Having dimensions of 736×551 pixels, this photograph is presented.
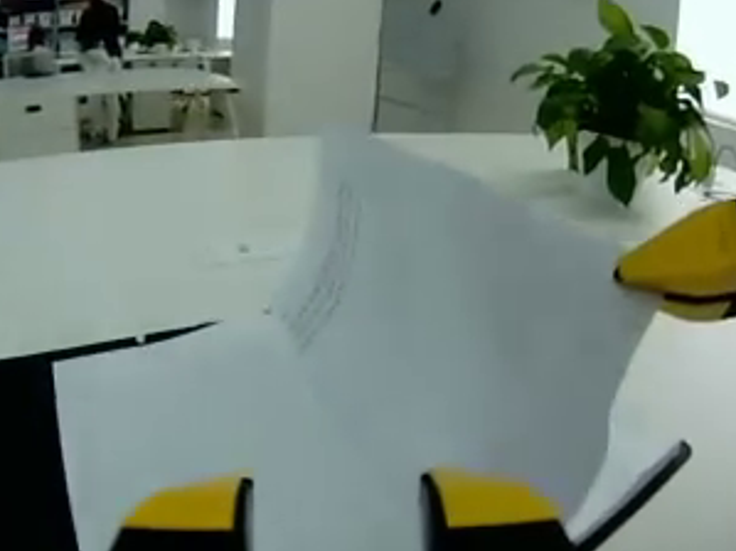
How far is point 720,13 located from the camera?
5.915ft

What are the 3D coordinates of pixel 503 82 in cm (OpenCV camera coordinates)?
(84.7, -117.5, 295.9)

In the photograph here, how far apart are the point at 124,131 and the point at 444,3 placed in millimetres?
3118

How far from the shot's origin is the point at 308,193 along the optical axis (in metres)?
0.774

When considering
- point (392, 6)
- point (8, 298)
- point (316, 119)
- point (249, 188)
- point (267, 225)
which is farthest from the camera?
point (392, 6)

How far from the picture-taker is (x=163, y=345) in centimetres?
38.2

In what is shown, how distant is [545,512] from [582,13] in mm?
2992

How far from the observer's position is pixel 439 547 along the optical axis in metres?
0.085

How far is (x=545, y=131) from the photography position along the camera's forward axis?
950 mm

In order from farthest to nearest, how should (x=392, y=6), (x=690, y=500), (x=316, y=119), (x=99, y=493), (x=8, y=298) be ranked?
(x=392, y=6), (x=316, y=119), (x=8, y=298), (x=690, y=500), (x=99, y=493)

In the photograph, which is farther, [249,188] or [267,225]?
[249,188]

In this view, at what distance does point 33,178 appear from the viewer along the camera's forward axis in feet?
2.456

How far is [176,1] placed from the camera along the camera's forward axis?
5.966m

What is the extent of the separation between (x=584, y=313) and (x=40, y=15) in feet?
17.266

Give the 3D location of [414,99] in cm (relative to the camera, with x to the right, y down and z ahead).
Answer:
(35.0, -127.4, 360.9)

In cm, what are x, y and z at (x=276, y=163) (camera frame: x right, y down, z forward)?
(-16.6, -20.5, 92.3)

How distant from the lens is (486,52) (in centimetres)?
303.2

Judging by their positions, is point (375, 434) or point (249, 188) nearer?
point (375, 434)

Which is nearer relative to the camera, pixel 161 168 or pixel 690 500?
pixel 690 500

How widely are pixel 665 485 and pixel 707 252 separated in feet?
0.755

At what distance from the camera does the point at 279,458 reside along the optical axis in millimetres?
293

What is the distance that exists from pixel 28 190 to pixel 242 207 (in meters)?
0.372

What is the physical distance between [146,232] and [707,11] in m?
2.584
